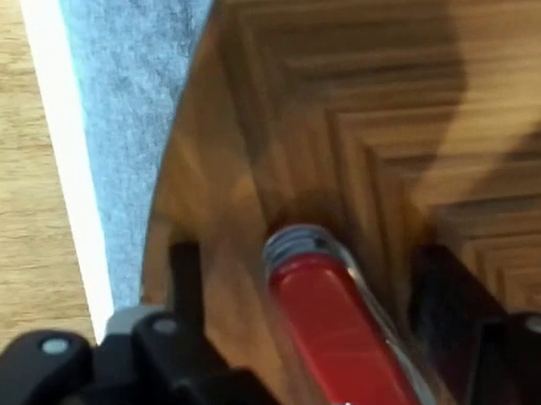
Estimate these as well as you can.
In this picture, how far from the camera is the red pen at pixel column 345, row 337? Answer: 17cm.
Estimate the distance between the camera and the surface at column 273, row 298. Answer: 17cm.
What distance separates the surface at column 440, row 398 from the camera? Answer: 21cm.
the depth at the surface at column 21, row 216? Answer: 125cm.
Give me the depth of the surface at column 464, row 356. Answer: 14cm.
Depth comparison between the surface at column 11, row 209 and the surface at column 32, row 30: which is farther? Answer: The surface at column 11, row 209.
